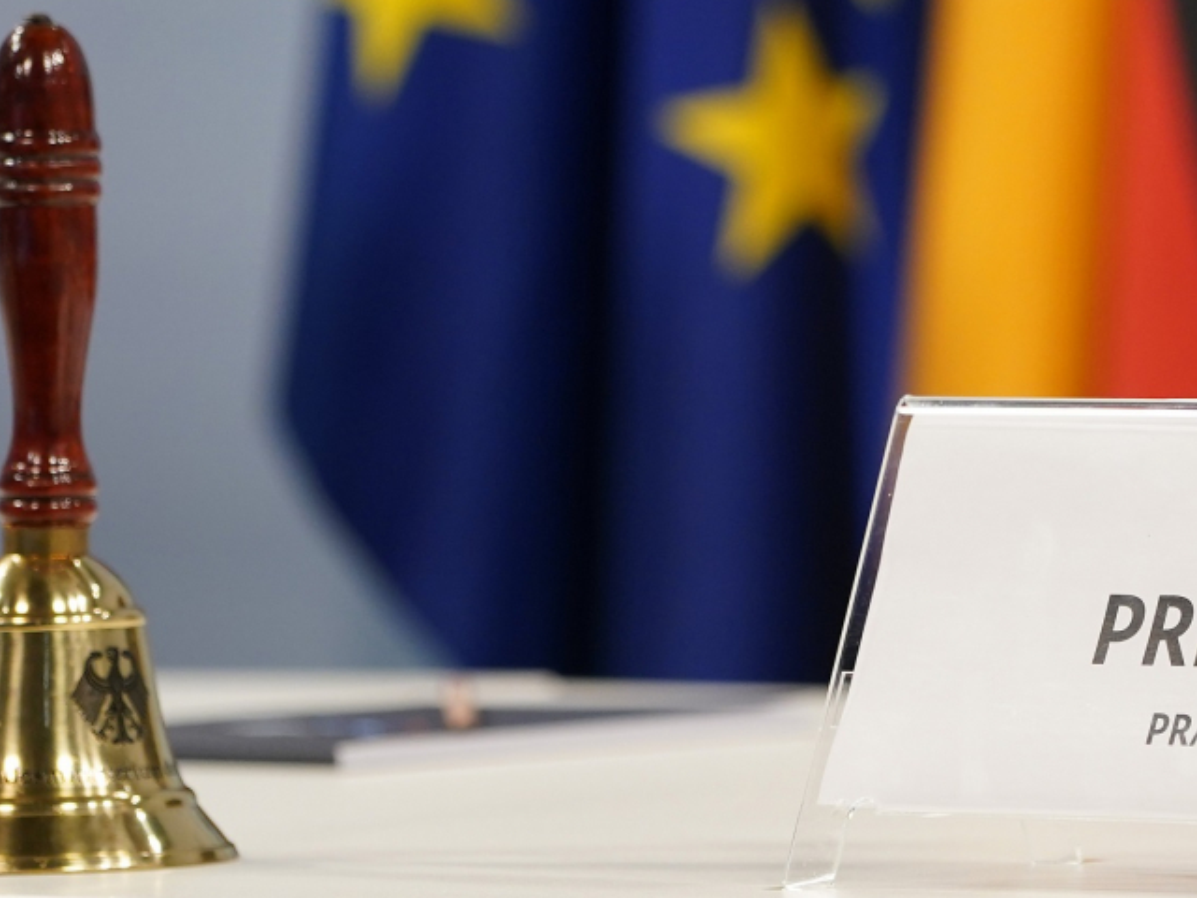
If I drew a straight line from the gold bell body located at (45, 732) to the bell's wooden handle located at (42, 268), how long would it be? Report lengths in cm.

Best guess: 12.5 cm.

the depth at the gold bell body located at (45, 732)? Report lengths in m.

1.028 m.

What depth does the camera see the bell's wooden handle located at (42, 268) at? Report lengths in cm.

About 103.7 cm from the camera.

